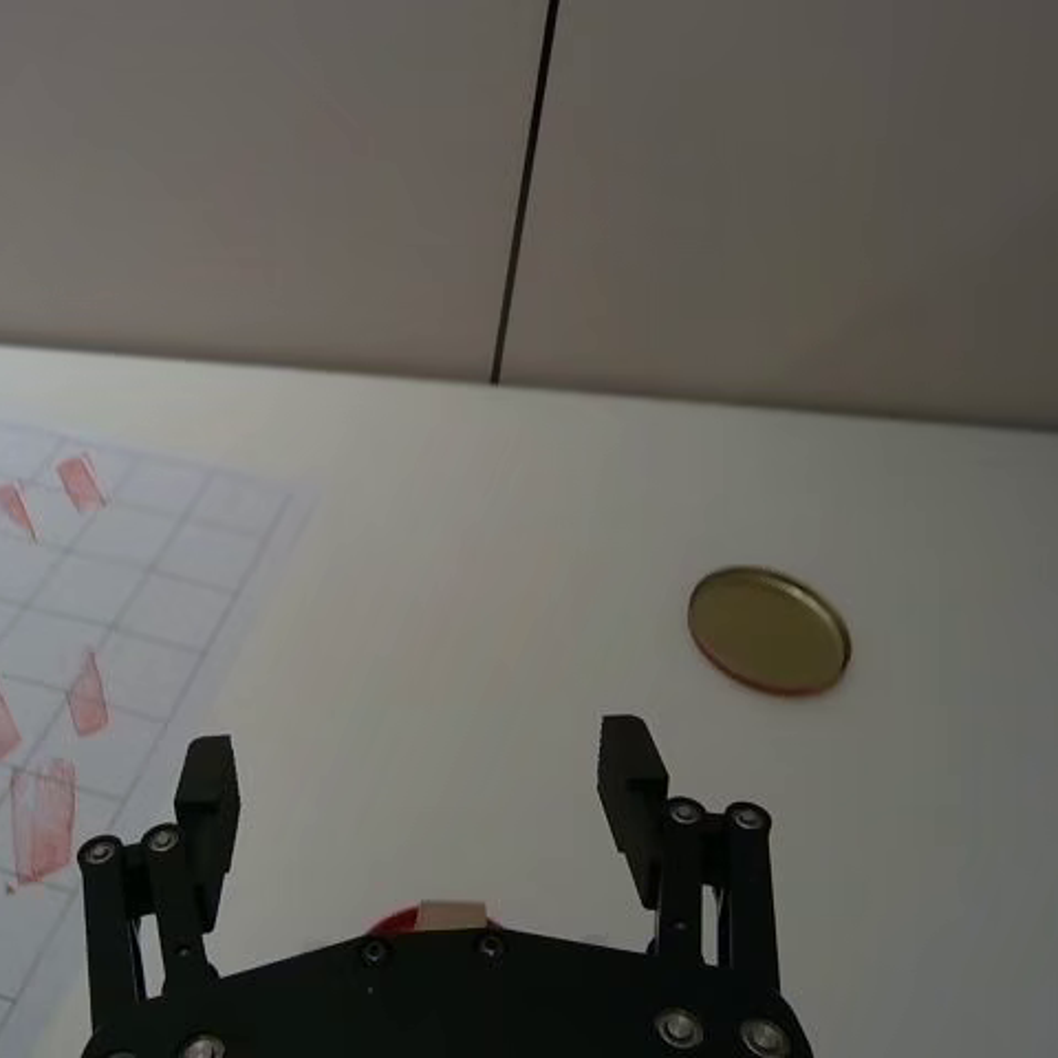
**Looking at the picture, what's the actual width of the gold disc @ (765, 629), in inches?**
Looks like 2.7 in.

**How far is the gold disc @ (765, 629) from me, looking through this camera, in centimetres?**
It's 37.2 cm away.

